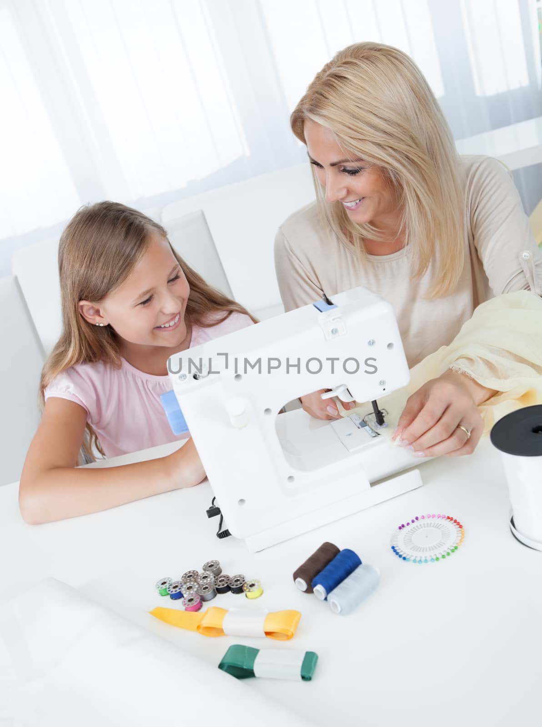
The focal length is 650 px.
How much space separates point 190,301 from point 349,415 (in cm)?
74

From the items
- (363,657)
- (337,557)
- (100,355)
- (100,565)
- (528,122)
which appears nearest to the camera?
(363,657)

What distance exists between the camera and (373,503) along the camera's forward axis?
1.02 meters

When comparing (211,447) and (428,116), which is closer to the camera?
(211,447)

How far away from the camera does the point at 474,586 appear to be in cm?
80

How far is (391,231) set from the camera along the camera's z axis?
5.22 feet

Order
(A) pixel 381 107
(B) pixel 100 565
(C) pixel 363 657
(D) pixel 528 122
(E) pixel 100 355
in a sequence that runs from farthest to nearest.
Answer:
(D) pixel 528 122, (E) pixel 100 355, (A) pixel 381 107, (B) pixel 100 565, (C) pixel 363 657

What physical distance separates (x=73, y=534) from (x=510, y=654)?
0.78 meters

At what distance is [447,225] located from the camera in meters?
1.45

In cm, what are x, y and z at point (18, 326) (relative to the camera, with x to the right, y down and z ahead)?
(-96, -14, 248)

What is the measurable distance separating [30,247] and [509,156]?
1951 millimetres

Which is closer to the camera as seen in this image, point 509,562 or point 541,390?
point 509,562

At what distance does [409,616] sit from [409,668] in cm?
8

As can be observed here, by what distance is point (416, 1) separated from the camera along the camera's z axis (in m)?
3.46

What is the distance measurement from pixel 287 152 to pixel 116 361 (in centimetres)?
243

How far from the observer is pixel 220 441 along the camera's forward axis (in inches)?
36.9

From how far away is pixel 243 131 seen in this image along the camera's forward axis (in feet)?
11.9

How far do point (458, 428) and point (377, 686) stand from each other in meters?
0.44

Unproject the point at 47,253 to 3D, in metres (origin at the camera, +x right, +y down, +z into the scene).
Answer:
(-0.89, -0.44, 2.60)

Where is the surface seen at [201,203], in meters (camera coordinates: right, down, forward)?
(-0.31, -0.71, 2.88)

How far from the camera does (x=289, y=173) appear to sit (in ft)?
9.57

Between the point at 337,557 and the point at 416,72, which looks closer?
the point at 337,557

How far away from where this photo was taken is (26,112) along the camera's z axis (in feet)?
11.2
